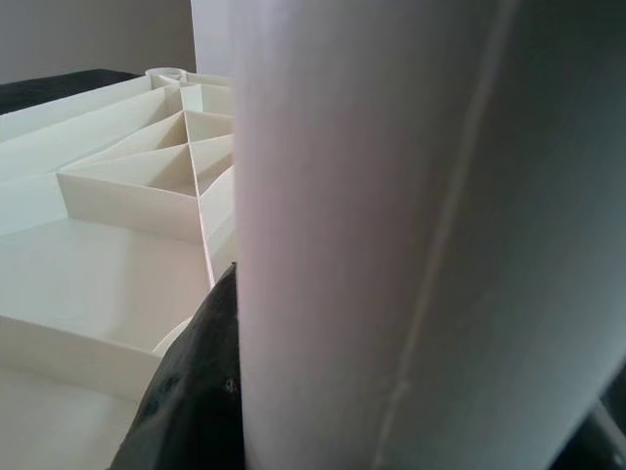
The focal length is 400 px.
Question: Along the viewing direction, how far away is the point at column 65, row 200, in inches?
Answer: 9 in

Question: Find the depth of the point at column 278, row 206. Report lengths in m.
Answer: 0.05 m

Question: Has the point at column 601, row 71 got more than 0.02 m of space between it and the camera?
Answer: yes

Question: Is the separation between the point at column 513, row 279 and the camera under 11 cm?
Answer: yes

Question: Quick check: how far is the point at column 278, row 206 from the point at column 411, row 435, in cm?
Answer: 4 cm

